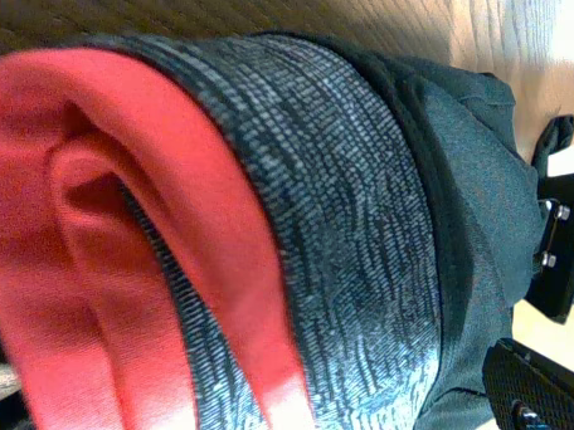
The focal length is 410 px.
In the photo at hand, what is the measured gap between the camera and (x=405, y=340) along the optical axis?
0.080m

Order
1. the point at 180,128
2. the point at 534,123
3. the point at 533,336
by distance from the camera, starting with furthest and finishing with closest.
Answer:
the point at 533,336 > the point at 534,123 > the point at 180,128

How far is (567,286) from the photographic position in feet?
0.552

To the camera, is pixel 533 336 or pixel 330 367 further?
pixel 533 336

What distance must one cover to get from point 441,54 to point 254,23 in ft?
0.388

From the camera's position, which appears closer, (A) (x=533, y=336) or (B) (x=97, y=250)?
(B) (x=97, y=250)

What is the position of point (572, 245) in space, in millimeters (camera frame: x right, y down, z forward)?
(123, 13, 169)

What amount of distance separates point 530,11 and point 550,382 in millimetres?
293

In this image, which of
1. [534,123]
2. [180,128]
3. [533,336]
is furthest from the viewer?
[533,336]

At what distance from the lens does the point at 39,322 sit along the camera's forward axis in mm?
66

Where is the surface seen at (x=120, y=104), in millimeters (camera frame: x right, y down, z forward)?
(-23, -15, 57)

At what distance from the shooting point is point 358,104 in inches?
2.98

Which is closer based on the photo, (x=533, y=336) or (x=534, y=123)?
(x=534, y=123)

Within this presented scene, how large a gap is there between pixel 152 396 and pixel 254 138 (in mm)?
45

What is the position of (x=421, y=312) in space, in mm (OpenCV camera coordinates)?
(27, 20, 82)

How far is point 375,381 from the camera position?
0.076m

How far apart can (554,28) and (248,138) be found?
15.94 inches

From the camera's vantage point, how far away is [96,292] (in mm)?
66

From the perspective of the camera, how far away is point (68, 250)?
6.7 centimetres

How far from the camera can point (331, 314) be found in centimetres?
6.9

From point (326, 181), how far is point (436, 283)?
3.6cm

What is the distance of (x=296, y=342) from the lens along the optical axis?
6.6cm
